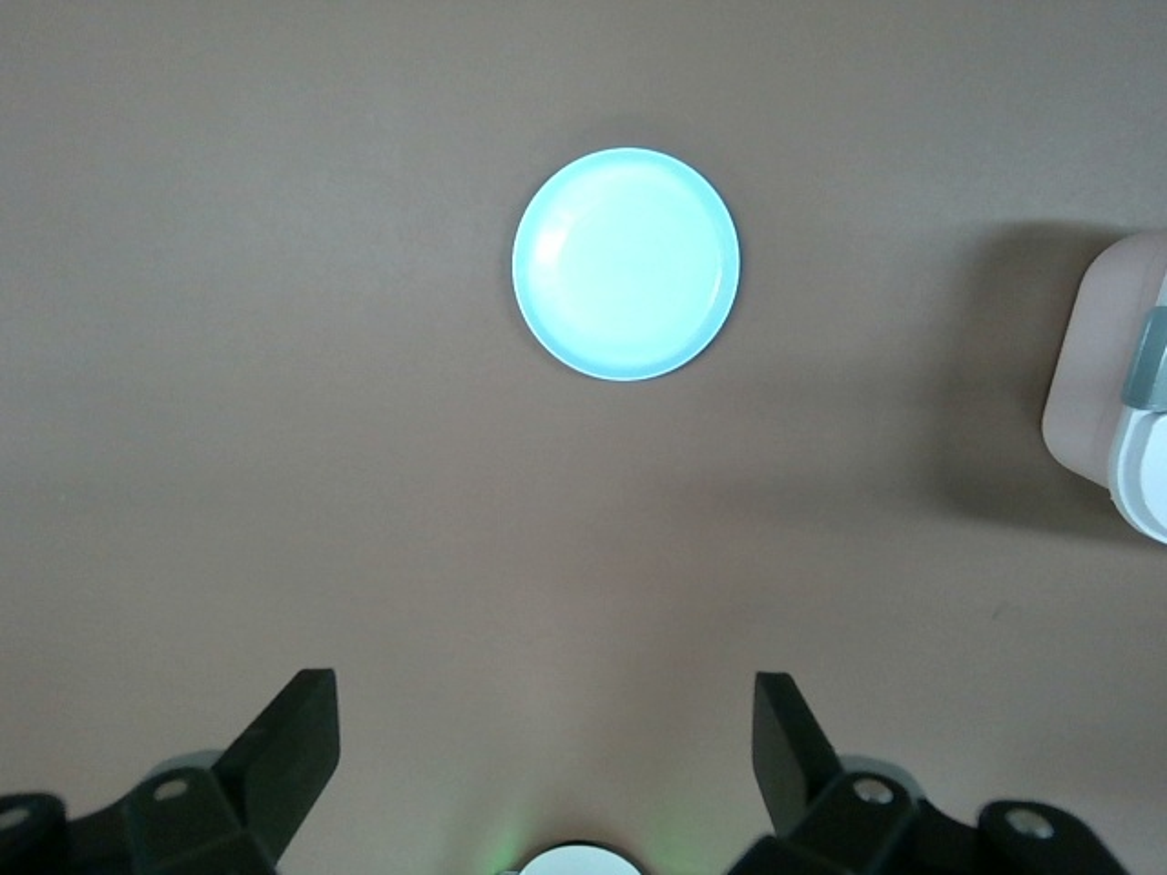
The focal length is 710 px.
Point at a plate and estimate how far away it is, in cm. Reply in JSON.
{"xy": [626, 241], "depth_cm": 58.1}
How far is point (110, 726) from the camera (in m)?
0.714
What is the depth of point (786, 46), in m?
0.552
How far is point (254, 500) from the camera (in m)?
0.655
